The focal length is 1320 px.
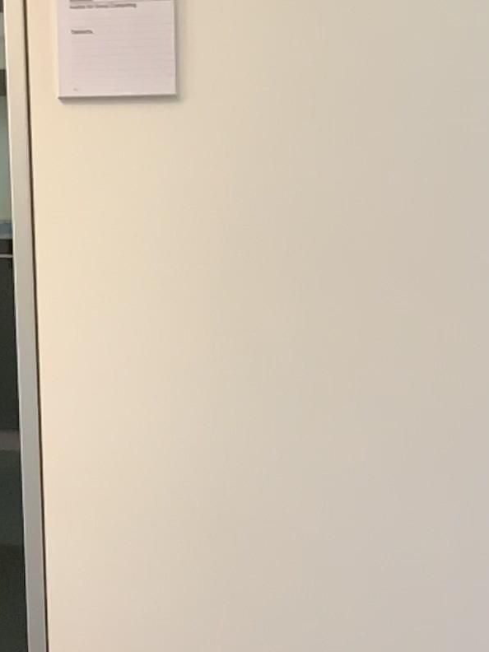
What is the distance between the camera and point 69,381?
239 centimetres

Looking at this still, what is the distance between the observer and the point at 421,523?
2.36 meters

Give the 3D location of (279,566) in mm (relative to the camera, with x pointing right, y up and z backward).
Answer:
(63, -438, -2405)

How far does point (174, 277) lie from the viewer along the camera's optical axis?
2328 millimetres

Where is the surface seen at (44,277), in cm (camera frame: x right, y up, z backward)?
(-36, 9, -236)

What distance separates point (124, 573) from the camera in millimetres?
2450

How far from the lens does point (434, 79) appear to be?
7.22ft

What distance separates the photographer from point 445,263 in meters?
2.26

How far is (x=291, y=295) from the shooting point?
2.30 meters

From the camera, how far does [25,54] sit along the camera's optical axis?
2284 mm

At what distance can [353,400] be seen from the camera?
2326mm

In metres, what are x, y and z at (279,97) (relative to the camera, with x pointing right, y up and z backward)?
(0.06, 0.38, -2.24)
